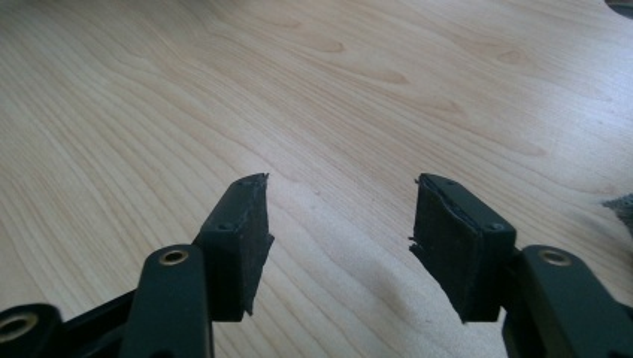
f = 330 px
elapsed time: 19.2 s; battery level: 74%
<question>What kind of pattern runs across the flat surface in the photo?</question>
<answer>It has a wavy wood-grain pattern.</answer>
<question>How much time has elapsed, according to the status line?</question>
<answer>19.2 seconds</answer>
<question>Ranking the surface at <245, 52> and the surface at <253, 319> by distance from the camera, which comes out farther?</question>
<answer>surface at <245, 52></answer>
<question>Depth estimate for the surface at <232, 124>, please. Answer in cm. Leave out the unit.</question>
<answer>19.0</answer>
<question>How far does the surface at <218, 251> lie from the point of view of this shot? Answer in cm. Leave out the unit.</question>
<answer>7.1</answer>
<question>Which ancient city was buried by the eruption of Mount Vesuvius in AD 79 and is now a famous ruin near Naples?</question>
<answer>Pompeii</answer>
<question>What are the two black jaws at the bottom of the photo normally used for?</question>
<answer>Gripping and picking up objects</answer>
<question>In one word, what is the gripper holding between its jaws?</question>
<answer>Nothing</answer>
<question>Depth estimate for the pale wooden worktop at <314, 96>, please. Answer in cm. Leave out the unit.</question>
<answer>19.7</answer>
